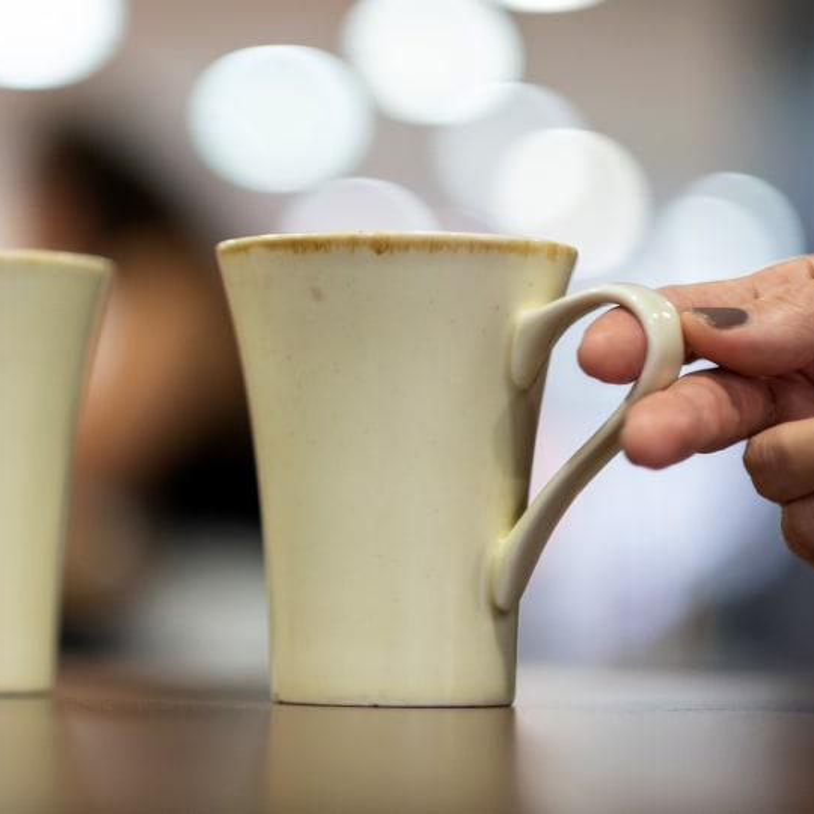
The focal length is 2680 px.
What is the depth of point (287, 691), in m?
0.646
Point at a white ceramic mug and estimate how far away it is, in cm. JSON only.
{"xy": [407, 449], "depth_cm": 63.5}
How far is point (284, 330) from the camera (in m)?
0.643
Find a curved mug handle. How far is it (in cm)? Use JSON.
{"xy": [602, 440], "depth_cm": 60.9}
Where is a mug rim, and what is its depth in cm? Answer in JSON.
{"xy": [394, 243], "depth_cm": 62.7}
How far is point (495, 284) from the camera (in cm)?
63.0
